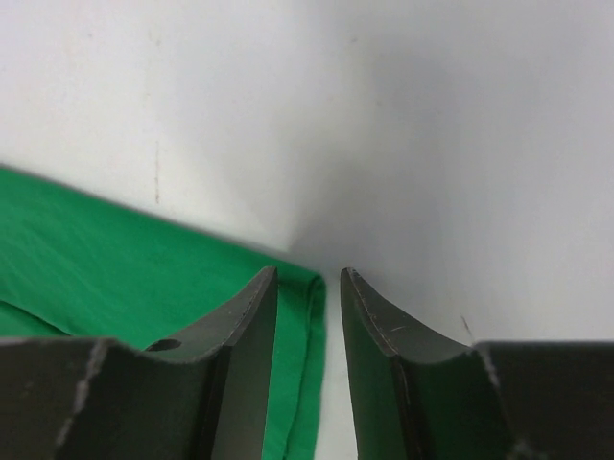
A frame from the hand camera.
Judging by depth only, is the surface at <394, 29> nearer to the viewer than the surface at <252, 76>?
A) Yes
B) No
A
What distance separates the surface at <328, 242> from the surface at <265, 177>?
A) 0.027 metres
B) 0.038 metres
B
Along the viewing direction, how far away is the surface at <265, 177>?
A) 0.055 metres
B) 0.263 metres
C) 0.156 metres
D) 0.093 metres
C
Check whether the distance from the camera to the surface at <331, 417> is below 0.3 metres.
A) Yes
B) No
A
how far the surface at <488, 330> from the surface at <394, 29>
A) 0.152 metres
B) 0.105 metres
B
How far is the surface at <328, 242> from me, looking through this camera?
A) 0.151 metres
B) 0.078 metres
A
